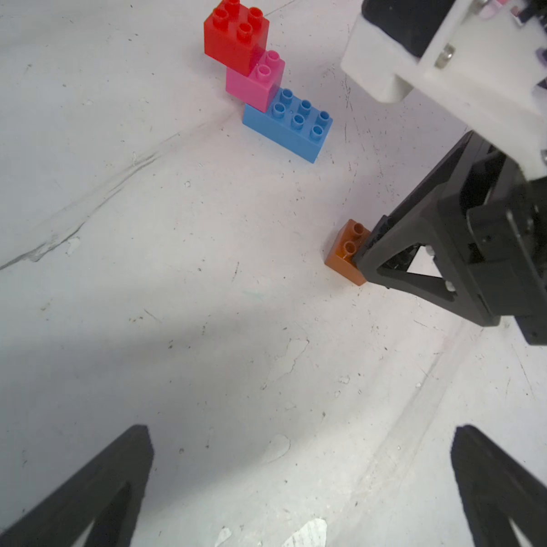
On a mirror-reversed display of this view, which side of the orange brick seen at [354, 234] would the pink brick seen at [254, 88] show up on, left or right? right
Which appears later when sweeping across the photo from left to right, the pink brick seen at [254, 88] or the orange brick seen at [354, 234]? the orange brick
